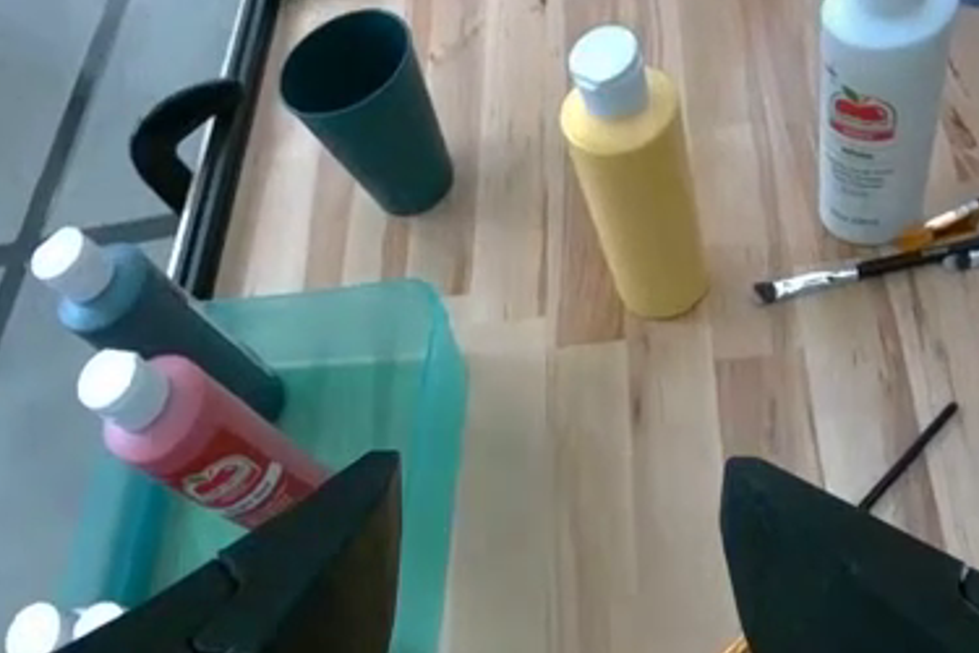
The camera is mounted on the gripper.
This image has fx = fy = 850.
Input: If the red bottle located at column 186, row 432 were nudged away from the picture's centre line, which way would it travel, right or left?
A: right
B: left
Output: B: left
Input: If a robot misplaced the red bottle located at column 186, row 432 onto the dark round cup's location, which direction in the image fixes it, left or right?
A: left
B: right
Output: A: left
